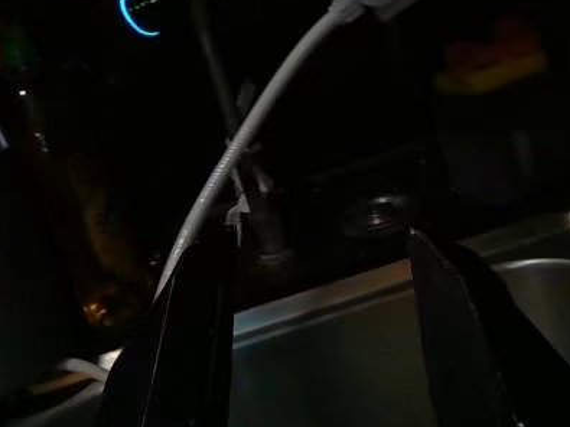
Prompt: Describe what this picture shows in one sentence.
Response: A dimly lit view of a metal sink with a pale flexible hose behind it, seen between two black gripper fingers.

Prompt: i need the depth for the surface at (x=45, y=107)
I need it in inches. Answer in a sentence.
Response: Relative to the camera, the surface at (x=45, y=107) sits at a depth of 17.8 inches.

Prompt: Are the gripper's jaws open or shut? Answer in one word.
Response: Open

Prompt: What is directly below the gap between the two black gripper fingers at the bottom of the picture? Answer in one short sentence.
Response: A metal sink basin is below the gap between the fingers.

